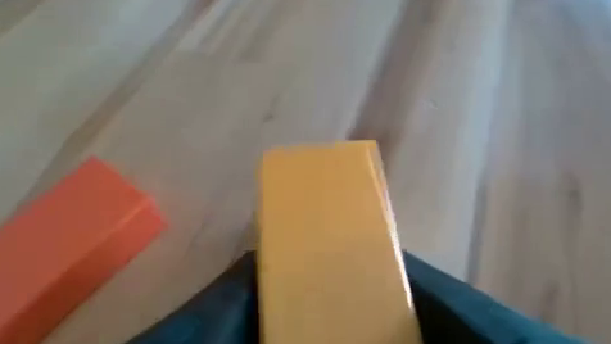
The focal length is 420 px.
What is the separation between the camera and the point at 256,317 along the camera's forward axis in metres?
0.09

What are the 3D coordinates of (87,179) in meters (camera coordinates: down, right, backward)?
(0.002, -0.065, -0.122)

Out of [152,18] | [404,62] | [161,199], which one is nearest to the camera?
[161,199]

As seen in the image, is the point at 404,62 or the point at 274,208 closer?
the point at 274,208

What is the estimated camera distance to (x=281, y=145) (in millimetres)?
143

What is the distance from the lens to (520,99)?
14.9 centimetres

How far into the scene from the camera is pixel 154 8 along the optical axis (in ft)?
0.67

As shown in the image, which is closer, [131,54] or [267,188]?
[267,188]

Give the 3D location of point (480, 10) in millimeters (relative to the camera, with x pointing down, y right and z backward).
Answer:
(-68, 74, -183)

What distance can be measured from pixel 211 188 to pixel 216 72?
58 mm

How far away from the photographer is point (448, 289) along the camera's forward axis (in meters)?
0.08

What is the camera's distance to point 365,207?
0.302ft

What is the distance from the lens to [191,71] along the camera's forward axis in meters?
0.17

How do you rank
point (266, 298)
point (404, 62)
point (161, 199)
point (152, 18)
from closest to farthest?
point (266, 298) < point (161, 199) < point (404, 62) < point (152, 18)

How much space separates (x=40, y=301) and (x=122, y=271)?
0.02 meters

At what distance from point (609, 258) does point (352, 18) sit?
0.431ft

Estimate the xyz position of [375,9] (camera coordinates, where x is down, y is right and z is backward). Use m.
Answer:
(-0.071, 0.030, -0.189)

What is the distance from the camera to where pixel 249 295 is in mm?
83

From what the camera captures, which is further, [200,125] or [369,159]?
[200,125]

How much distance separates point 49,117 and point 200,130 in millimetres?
64

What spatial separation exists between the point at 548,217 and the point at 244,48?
129mm

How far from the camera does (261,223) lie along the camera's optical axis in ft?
0.30

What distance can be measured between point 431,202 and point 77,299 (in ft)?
0.34
